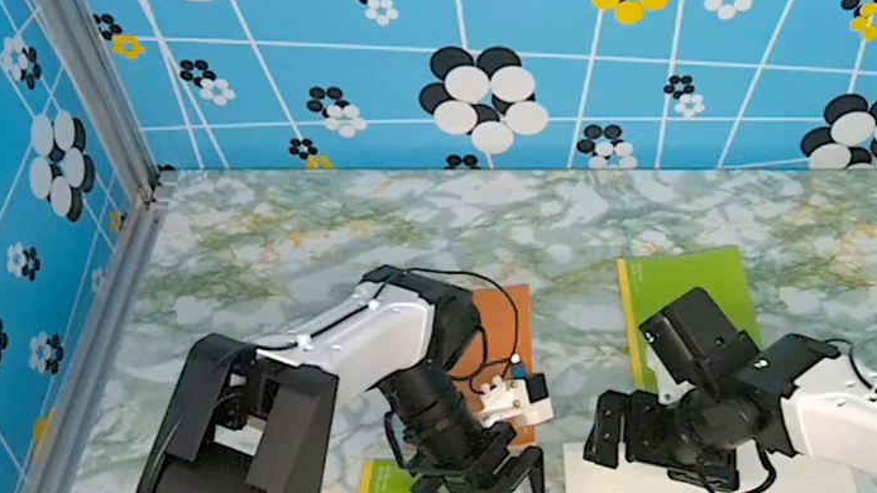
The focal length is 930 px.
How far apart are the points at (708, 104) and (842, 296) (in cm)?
29.1
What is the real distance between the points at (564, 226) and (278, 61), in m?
0.41
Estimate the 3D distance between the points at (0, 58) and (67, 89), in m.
0.14
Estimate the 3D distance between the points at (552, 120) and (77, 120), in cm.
58.0
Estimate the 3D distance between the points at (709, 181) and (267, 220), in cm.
57.9
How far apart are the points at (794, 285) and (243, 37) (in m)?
0.72
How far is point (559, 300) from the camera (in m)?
1.11
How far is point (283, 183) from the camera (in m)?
1.23
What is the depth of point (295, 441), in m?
0.54
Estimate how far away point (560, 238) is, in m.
1.16
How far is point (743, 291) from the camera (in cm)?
109.6
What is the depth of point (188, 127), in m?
1.21
